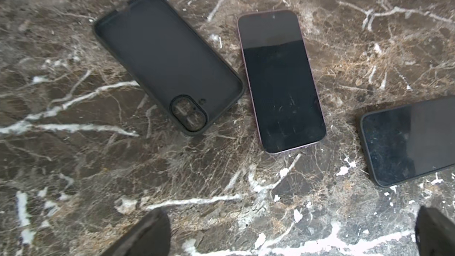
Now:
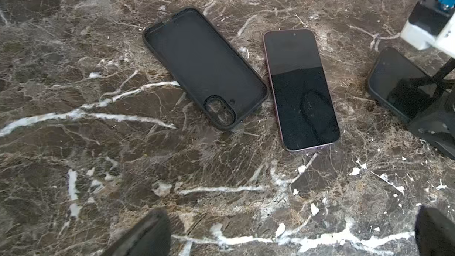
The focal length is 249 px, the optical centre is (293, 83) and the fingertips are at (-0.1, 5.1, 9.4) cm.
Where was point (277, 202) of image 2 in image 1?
[256, 211]
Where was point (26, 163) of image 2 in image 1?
out of view
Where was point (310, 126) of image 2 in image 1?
[292, 124]
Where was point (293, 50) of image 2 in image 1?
[272, 36]
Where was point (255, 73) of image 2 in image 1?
[229, 66]
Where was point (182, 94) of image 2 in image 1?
[144, 95]
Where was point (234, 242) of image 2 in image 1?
out of view
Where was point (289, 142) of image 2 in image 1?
[269, 143]
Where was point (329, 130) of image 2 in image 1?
[314, 127]
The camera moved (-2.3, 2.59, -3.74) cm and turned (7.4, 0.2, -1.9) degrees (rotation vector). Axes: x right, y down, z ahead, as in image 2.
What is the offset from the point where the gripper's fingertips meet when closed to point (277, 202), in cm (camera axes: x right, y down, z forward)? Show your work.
Match in image 1: (256, 211)
Lens distortion: small
Corrected for the turn = (256, 211) rotated by (-7.4, -0.2, 1.9) degrees = (247, 253)
Parallax in y = 253 - 202 = 51 px
Pixels from centre = 253 - 83 = 170 px
Depth = (focal length × move down - pixels from centre × move ahead) / parallax = (249 × 2.59 - 170 × (-3.74)) / 51 = (644.91 - (-635.8)) / 51 = 1280.71 / 51 = 25.1 cm
Right of the camera ≈ -1.6 cm
Down from the camera ≈ 11.3 cm
From the fingertips = (right, down, depth) - fingertips = (-1.6, 11.3, 25.1) - (-0.1, 5.1, 9.4) = (-1.5, 6.2, 15.7) cm
Between the fingers? no
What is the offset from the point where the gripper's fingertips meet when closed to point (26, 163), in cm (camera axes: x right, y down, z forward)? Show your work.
Match in image 1: out of view, so can't triangulate
Depth by eye ≈ 22.0 cm
Right of the camera ≈ -23.7 cm
Down from the camera ≈ 6.6 cm
From the fingertips = (right, down, depth) - fingertips = (-23.7, 6.6, 22.0) - (-0.1, 5.1, 9.4) = (-23.6, 1.5, 12.6) cm
Between the fingers? no
